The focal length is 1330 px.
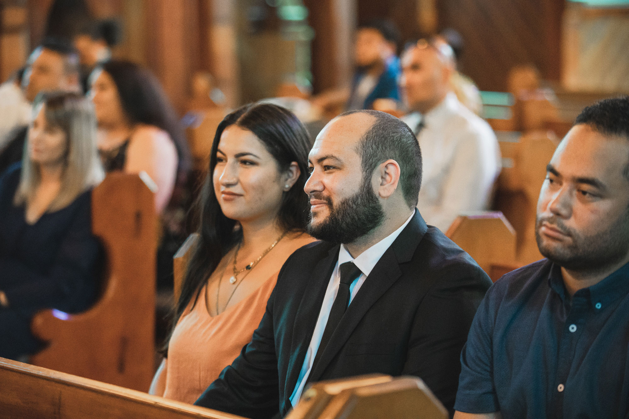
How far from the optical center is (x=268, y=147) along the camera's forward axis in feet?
11.7

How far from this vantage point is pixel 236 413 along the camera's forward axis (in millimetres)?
3066

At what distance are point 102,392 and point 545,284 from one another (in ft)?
2.63

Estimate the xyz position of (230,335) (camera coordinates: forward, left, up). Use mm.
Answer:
(3367, 213, -320)

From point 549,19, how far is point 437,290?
14922 mm

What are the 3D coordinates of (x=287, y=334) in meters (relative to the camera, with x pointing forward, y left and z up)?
(2.88, 0.06, -0.27)

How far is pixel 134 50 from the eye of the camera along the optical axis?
14.2 meters

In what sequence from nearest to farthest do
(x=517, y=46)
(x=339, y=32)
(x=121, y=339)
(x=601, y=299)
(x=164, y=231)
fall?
(x=601, y=299), (x=121, y=339), (x=164, y=231), (x=339, y=32), (x=517, y=46)

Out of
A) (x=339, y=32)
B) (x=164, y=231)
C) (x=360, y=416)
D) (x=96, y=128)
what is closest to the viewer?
(x=360, y=416)

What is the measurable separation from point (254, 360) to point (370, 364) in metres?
0.56

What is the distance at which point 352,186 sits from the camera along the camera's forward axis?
9.14 ft

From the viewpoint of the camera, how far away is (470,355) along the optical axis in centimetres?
240

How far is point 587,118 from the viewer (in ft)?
7.39

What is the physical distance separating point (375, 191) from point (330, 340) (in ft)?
1.16

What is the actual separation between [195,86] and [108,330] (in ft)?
27.3

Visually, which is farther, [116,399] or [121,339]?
[121,339]

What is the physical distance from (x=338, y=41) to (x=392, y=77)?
5559mm

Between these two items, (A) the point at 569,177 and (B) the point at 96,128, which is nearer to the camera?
(A) the point at 569,177

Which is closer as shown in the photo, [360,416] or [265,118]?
[360,416]

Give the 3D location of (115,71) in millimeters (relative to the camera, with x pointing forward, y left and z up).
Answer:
(6781, 1017, 704)

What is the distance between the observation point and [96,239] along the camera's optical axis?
506 centimetres

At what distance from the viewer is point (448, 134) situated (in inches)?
253

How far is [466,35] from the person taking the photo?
65.4 ft
